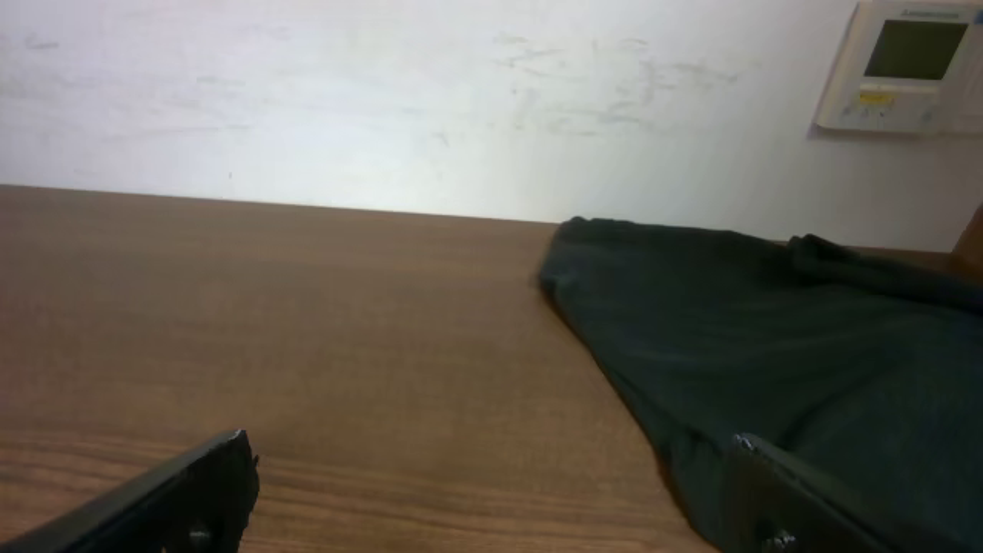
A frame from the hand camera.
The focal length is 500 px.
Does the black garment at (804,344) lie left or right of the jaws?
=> The answer is right.
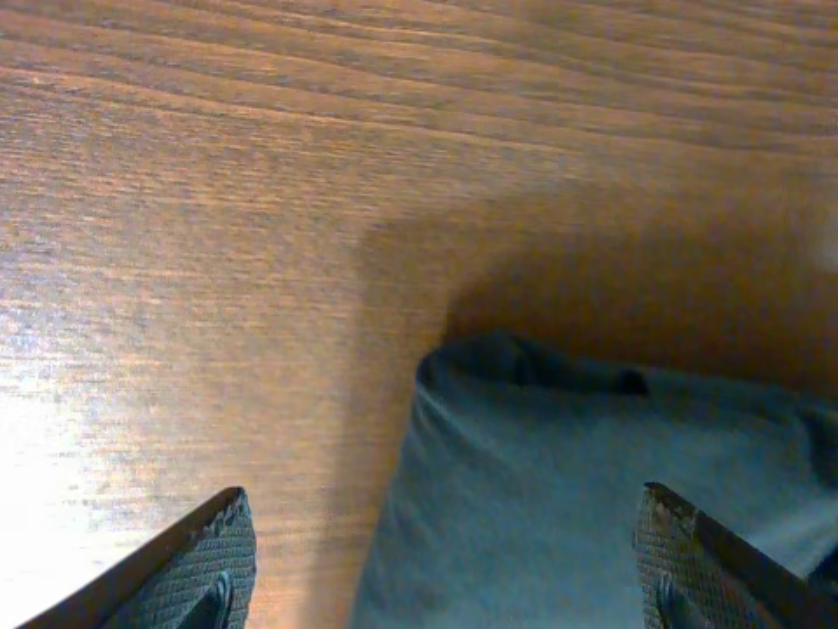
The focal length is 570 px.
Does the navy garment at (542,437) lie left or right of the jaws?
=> The answer is right.
